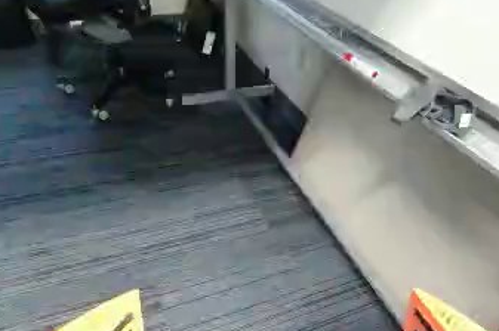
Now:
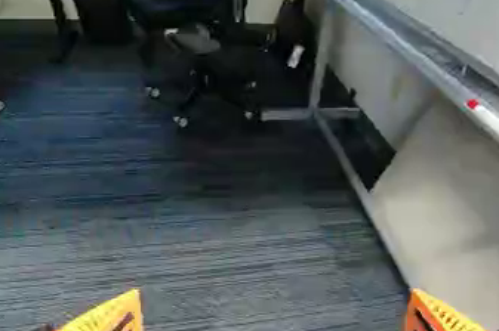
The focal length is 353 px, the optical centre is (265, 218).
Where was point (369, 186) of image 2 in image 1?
[289, 152]
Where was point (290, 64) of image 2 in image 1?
[205, 50]
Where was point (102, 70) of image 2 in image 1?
[8, 72]
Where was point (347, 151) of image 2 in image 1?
[267, 124]
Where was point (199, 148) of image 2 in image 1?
[123, 137]
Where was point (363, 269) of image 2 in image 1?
[292, 224]
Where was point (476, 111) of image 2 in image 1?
[351, 62]
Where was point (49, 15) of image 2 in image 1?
out of view
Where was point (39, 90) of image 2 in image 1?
out of view
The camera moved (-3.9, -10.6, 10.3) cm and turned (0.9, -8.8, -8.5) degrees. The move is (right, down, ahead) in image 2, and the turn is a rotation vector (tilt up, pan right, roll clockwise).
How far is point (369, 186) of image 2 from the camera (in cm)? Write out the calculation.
In image 1: (289, 152)
Lens distortion: small
With the camera's turn undone = (289, 152) rotated by (-0.9, 8.8, 8.5) degrees = (354, 165)
Shift in y = 165 - 186 = -21 px
Pixels from centre = 165 - 218 = -53 px
Depth = (focal length * move down - pixels from centre * move ahead) / shift = (353 * (-10.6) - (-53) * 10.3) / (-21) = (-3741.8 - (-545.9)) / (-21) = -3195.9 / (-21) = 152.2 cm
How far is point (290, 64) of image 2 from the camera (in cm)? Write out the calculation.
In image 1: (205, 50)
Lens distortion: small
With the camera's turn undone = (205, 50) rotated by (-0.9, 8.8, 8.5) degrees = (284, 55)
Shift in y = 55 - 64 = -9 px, too small to triangulate
Depth by eye: about 237.6 cm
